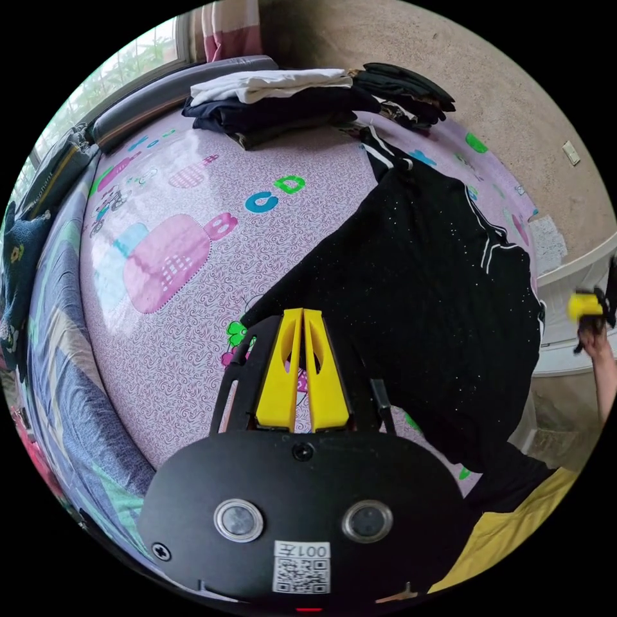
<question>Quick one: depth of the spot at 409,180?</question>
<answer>Maybe 0.288 m.</answer>
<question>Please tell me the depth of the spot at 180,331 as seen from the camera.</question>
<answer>Around 0.184 m.</answer>
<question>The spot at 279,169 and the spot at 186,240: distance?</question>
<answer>It comes to 0.198 m.</answer>
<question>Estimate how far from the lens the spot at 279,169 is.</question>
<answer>The camera is 0.255 m from the spot at 279,169.</answer>
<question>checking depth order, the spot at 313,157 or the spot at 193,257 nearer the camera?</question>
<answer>The spot at 193,257, I think.</answer>
